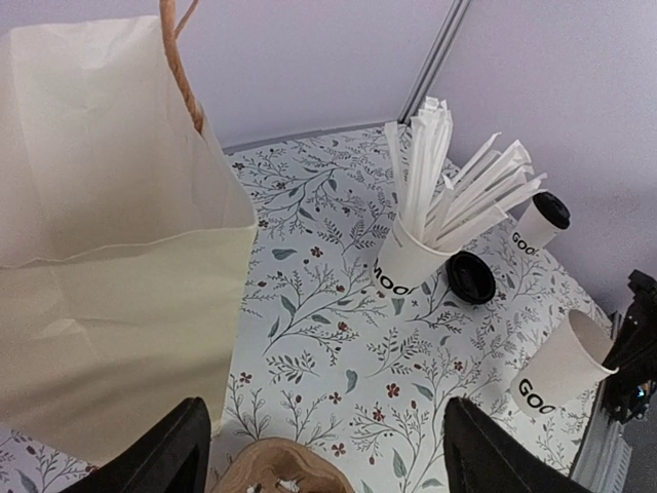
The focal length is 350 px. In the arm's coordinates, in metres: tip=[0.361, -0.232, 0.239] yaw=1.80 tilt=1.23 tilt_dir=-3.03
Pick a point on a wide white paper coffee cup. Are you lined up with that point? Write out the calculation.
Wide white paper coffee cup: at (567, 367)
Where the gripper would land, going straight down: (250, 475)
Gap right in the picture ≈ 0.281 m
Gap up in the picture ≈ 0.074 m
Picture right, in the arm's axes = (cos(yaw), sin(yaw)) = (cos(1.80), sin(1.80)) = (-0.227, 0.974)
Picture up, in the arm's axes = (-sin(yaw), cos(yaw)) = (-0.974, -0.227)
Move = gap right × picture right + gap up × picture up = 0.281 × (-0.227, 0.974) + 0.074 × (-0.974, -0.227) = (-0.136, 0.257) m
Target = tip + move = (0.361, -0.232) + (-0.136, 0.257) = (0.225, 0.025) m
Length of the move = √((-0.136)² + 0.257²) = 0.291 m
Lined up (within 0.02 m)? 0.291 ≥ 0.02, so no
